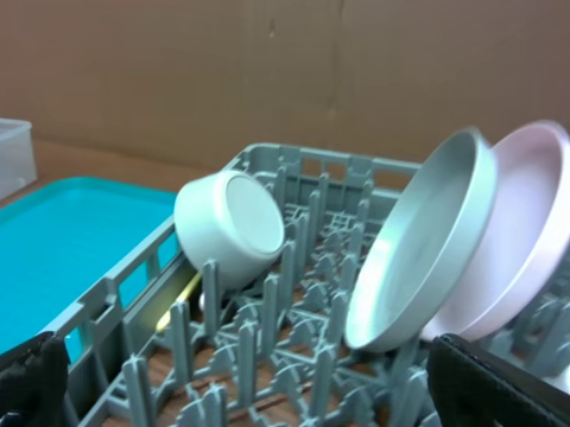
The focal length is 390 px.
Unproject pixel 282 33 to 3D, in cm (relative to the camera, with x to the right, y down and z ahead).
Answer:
(-0.6, -26.6, 56.8)

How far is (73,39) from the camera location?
69.1 centimetres

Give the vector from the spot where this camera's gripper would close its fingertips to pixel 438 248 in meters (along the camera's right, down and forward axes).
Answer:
(0.119, -0.009, 0.194)

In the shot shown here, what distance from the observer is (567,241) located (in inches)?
8.82

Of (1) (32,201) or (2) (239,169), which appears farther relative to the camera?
(1) (32,201)

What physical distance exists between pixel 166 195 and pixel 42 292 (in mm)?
232

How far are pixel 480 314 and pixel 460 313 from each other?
49 mm

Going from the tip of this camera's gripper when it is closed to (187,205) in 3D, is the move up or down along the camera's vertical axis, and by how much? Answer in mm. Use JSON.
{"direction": "up", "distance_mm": 41}

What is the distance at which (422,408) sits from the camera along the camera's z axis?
0.278 m

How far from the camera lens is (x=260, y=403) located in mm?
293

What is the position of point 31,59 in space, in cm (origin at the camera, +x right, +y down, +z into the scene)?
(-52.8, -32.1, 74.7)

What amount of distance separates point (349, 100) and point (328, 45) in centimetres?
8.4

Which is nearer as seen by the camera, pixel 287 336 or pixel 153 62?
pixel 287 336

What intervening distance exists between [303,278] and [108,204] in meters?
0.327

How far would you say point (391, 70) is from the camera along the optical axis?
548mm

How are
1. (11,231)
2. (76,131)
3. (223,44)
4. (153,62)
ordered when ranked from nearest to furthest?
1. (11,231)
2. (223,44)
3. (153,62)
4. (76,131)

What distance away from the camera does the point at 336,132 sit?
2.002ft

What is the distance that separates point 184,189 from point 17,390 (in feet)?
0.968

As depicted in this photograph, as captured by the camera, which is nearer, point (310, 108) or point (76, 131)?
point (310, 108)

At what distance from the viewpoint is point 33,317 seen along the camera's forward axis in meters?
0.351

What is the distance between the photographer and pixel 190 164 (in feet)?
2.366

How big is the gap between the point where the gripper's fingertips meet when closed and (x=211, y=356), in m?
0.257

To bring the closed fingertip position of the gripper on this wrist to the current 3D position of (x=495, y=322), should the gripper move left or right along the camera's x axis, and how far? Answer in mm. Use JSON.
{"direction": "right", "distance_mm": 134}

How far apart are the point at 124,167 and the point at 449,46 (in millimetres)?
557

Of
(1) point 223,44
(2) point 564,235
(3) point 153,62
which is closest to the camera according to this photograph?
(2) point 564,235

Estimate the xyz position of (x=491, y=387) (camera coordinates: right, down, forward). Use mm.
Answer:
(38, 33, 76)

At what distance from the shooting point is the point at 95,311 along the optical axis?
258 millimetres
